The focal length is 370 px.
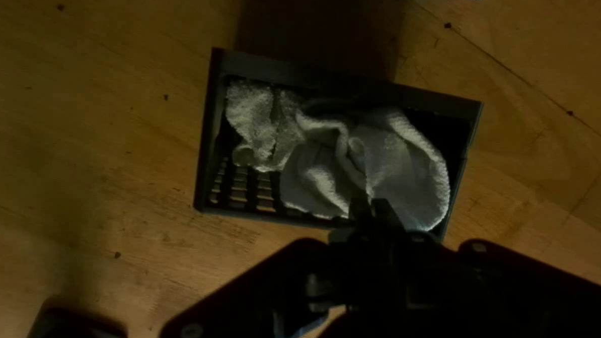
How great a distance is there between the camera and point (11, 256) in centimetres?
31.2

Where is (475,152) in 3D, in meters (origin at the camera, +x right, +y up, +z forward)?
(0.159, 0.015, 0.335)

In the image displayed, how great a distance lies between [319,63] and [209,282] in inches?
8.56

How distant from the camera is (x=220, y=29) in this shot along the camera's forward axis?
0.934 feet

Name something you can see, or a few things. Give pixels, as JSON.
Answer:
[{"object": "crumpled grey-white cloth", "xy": [403, 170]}]

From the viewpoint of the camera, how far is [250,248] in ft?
1.098

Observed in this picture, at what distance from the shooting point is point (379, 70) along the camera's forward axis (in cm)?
30.6

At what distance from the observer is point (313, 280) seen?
114mm

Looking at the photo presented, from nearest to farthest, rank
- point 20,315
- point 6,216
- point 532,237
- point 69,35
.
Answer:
1. point 69,35
2. point 6,216
3. point 20,315
4. point 532,237

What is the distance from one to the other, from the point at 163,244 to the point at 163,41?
0.169m

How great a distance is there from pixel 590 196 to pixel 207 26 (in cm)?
38.8

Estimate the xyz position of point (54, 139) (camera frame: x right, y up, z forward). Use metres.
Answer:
(-0.193, 0.023, 0.292)

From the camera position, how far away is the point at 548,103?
0.329 meters

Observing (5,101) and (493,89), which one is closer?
(5,101)

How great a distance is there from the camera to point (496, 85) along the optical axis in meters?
0.320

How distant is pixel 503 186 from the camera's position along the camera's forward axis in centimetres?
34.7

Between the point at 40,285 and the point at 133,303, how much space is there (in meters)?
0.078

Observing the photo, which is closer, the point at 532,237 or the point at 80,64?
the point at 80,64
